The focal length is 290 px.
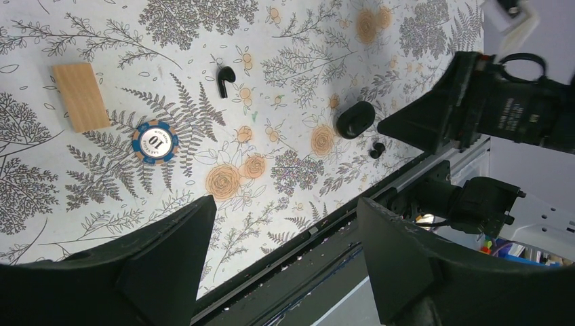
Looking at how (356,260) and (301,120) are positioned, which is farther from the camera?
(356,260)

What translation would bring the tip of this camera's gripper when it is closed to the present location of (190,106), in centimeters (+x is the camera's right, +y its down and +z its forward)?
(-9.4, -7.7, 13.4)

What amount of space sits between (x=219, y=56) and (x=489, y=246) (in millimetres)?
903

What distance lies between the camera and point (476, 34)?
593mm

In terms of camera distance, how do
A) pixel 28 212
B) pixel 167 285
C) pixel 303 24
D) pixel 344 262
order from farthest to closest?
pixel 344 262 → pixel 303 24 → pixel 28 212 → pixel 167 285

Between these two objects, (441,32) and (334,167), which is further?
(441,32)

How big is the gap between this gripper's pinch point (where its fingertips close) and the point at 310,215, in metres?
0.26

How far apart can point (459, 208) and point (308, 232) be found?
249 mm

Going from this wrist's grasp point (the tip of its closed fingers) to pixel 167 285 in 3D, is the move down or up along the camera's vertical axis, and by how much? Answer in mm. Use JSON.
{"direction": "down", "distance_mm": 19}

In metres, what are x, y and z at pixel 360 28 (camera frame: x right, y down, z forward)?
(0.098, -0.188, 0.399)

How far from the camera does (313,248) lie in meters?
0.41

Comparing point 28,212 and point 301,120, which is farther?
point 301,120

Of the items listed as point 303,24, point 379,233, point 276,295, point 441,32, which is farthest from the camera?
point 441,32

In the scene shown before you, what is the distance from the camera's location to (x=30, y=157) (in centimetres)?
21.9

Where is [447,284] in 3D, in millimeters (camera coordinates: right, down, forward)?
(36, 27, 65)

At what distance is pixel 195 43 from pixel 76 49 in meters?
0.10

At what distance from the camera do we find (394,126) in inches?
13.17

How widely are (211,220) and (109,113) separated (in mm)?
165

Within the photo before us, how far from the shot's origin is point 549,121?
260mm

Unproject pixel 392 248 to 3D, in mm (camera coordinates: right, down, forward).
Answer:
(36, 28, 100)

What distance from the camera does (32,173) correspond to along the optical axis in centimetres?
22.1

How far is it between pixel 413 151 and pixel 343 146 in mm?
183

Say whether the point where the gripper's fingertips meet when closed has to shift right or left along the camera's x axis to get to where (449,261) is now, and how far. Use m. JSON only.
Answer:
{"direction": "right", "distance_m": 0.041}

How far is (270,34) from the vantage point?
1.051 ft

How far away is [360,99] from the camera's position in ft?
1.38

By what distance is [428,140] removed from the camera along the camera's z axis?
1.028ft

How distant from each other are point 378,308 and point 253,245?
25.4 cm
